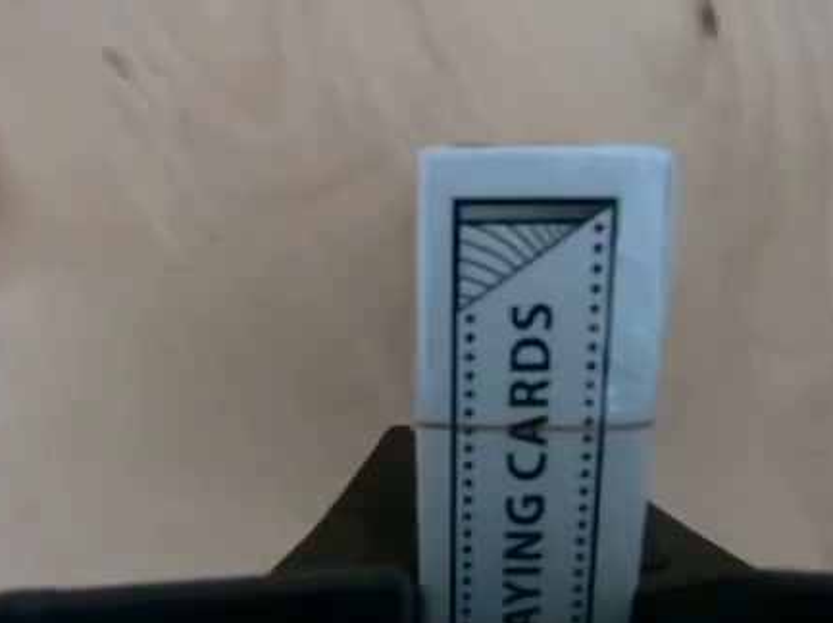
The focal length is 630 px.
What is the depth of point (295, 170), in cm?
12.0
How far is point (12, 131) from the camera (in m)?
0.12
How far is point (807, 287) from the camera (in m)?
0.12
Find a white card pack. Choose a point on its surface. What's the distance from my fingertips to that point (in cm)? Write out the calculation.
Where the fingertips would meet: pixel (473, 455), depth ~ 10.9 cm
White card pack: pixel (545, 218), depth ~ 5.9 cm
Forward = object depth - fingertip depth = 5.9 - 10.9 = -5.0 cm
Right of the fingertips ~ 0.2 cm
Down from the fingertips ~ -3.1 cm
Distance = sqrt(forward**2 + right**2 + down**2) = sqrt((-5.0)**2 + 0.2**2 + (-3.1)**2) = 5.9 cm
